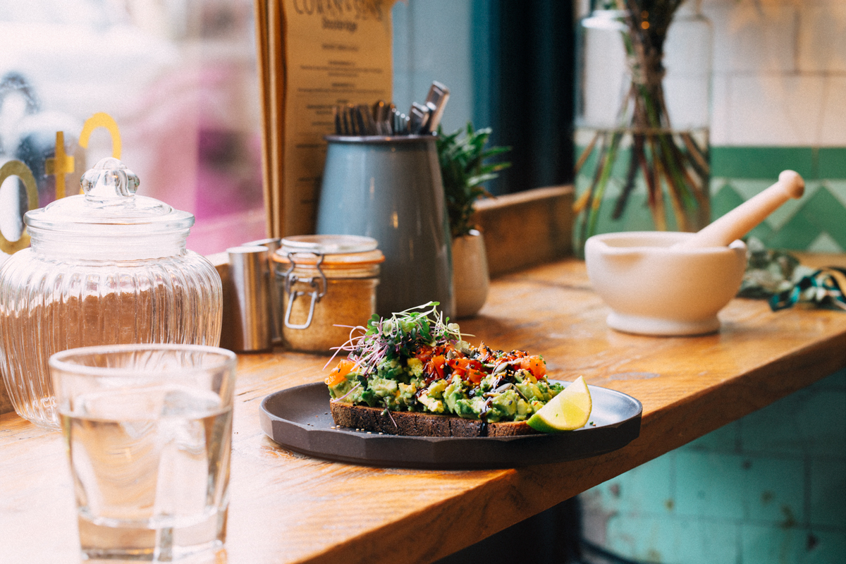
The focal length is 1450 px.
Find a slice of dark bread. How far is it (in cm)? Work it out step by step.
Pixel: (420, 424)
Opposite edges: (333, 415), (536, 432)
Apparent size = sqrt((536 - 333)^2 + (432 - 415)^2) = 204 px
Actual size: about 13.4 cm
Depth = focal length * actual size / apparent size = 1450 * 13.4 / 204 = 95.2 cm
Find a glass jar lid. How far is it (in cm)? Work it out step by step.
Pixel: (108, 206)
Opposite edges: (27, 211), (193, 216)
Apparent size = sqrt((193 - 27)^2 + (216 - 211)^2) = 166 px
Actual size: about 11.6 cm
Depth = focal length * actual size / apparent size = 1450 * 11.6 / 166 = 101.3 cm
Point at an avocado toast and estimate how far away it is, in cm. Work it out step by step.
Pixel: (434, 381)
Opposite edges: (333, 370), (562, 389)
Apparent size = sqrt((562 - 333)^2 + (389 - 370)^2) = 230 px
Actual size: about 15.4 cm
Depth = focal length * actual size / apparent size = 1450 * 15.4 / 230 = 97.1 cm
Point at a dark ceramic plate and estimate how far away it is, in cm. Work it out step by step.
Pixel: (354, 446)
Opposite edges: (262, 426), (634, 436)
Apparent size = sqrt((634 - 262)^2 + (436 - 426)^2) = 372 px
Actual size: about 24.2 cm
Depth = focal length * actual size / apparent size = 1450 * 24.2 / 372 = 94.3 cm
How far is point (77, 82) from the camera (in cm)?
122.5
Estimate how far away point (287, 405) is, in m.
1.03
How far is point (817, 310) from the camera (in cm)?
146.9
